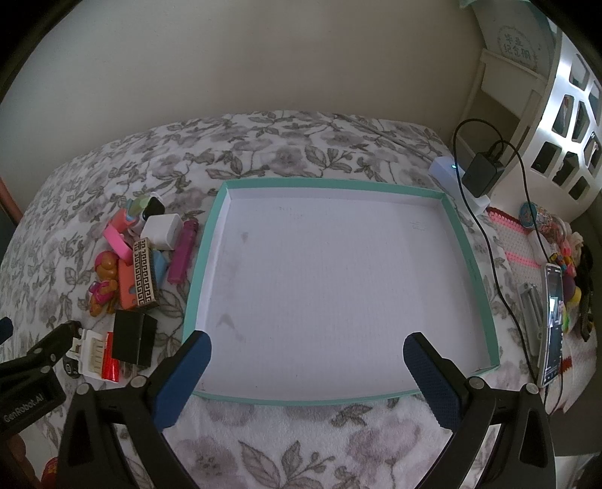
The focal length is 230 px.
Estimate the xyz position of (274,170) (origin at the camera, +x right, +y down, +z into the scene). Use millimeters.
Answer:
(-44, -135, 310)

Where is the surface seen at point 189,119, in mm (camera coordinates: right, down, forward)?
(-290, -366, 443)

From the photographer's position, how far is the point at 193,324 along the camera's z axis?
7.04 inches

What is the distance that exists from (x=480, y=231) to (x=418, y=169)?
0.15 metres

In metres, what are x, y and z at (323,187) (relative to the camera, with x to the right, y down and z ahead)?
(0.022, -0.094, 0.268)

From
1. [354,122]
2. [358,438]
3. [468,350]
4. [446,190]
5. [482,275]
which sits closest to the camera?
[358,438]

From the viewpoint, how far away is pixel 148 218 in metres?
0.23

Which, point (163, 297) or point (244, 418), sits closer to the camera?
point (244, 418)

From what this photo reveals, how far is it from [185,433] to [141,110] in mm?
688

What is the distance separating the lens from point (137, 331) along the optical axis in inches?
6.51

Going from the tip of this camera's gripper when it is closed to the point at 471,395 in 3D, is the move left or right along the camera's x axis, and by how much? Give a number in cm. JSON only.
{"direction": "right", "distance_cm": 5.5}

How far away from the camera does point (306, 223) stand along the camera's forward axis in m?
0.26

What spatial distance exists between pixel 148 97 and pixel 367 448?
0.77 m

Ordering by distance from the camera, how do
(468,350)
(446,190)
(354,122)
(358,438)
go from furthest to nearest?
(354,122) > (446,190) > (468,350) > (358,438)

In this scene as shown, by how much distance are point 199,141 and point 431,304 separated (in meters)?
0.45

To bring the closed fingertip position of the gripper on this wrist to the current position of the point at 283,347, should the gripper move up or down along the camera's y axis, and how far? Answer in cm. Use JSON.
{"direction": "down", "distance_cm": 3.5}

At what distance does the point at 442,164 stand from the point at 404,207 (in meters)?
0.13

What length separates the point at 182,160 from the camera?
33.0cm

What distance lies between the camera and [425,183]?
317 millimetres

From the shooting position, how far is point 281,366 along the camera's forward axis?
0.18m

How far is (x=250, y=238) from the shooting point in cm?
24.9

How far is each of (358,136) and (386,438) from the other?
0.45 metres

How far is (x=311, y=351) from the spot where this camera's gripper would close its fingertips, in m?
0.07

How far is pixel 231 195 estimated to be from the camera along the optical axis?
0.888ft

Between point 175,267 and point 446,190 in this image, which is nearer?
point 175,267

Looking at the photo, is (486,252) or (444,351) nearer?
(444,351)

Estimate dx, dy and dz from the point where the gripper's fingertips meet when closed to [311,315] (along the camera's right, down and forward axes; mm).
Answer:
(5, 10, 79)
